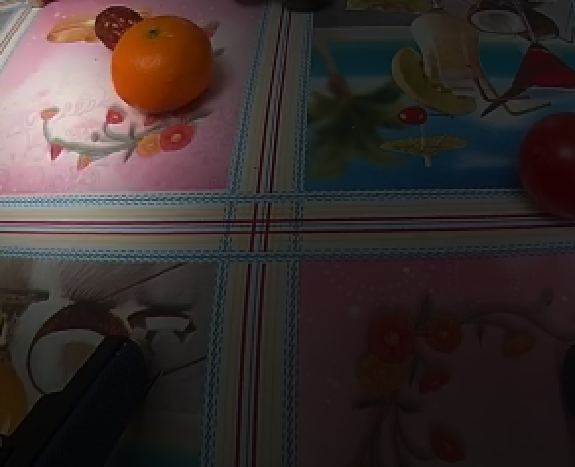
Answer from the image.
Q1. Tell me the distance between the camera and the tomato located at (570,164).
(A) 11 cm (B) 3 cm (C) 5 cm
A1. (A) 11 cm

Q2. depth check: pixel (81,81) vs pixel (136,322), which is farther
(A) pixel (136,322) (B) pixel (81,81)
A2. (B) pixel (81,81)

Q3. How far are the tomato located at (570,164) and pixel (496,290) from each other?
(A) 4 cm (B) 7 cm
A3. (A) 4 cm

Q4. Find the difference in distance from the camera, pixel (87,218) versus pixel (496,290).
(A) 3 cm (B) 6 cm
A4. (A) 3 cm

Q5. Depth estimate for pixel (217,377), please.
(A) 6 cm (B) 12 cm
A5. (B) 12 cm

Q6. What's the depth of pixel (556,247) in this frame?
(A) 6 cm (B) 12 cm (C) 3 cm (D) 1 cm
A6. (B) 12 cm

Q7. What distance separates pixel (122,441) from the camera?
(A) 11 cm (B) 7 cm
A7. (A) 11 cm

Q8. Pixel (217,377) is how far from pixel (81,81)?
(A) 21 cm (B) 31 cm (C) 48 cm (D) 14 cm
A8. (D) 14 cm

